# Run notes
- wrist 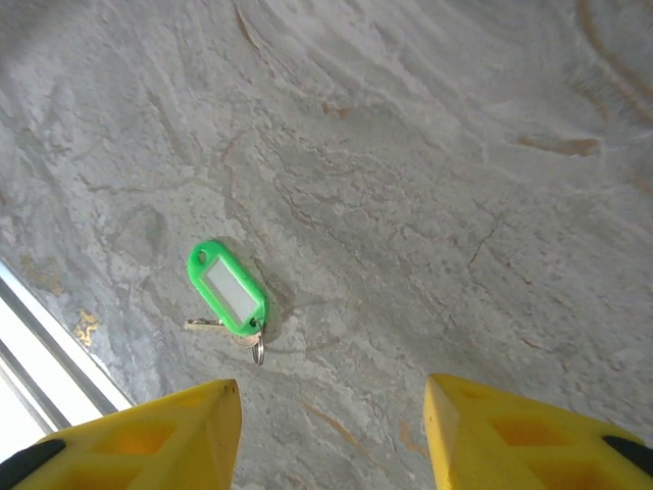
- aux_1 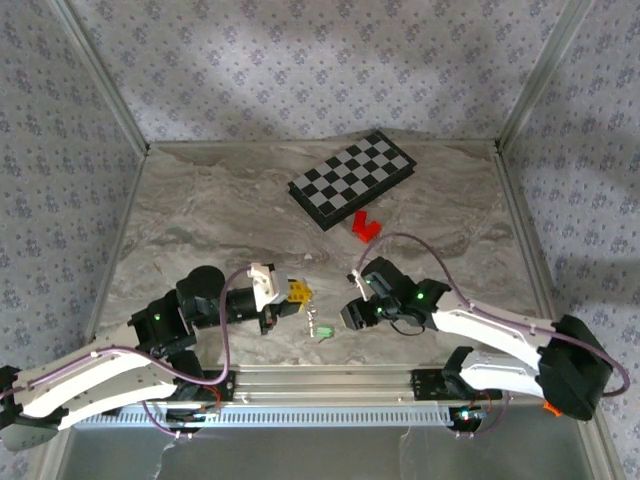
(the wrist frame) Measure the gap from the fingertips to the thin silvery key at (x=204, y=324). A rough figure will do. 10 cm.
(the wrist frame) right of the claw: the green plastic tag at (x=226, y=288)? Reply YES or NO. NO.
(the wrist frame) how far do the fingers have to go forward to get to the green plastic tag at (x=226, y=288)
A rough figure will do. 8 cm.
